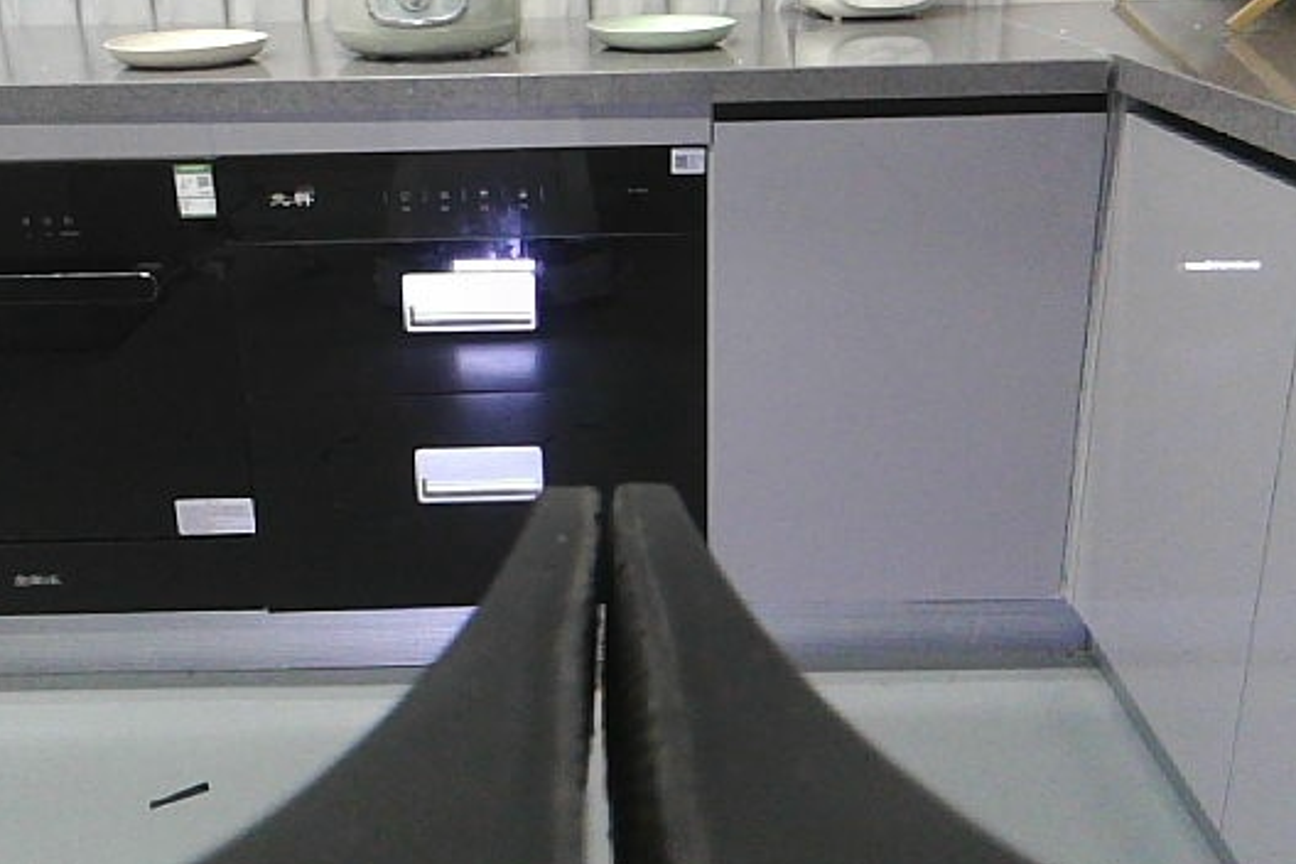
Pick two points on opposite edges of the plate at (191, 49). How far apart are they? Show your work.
True size ≈ 17.9 cm
Edges: (106, 49), (258, 49)
Size in pixels = 258 - 106 = 152 px
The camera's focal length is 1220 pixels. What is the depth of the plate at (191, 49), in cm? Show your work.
Depth = focal length * true size / size in pixels = 1220 * 17.9 / 152 = 143.7 cm
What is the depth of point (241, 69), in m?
1.473
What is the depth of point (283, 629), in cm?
165.0
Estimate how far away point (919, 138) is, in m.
1.421
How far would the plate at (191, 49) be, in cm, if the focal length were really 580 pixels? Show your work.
Depth = focal length * true size / size in pixels = 580 * 17.9 / 152 = 68.3 cm
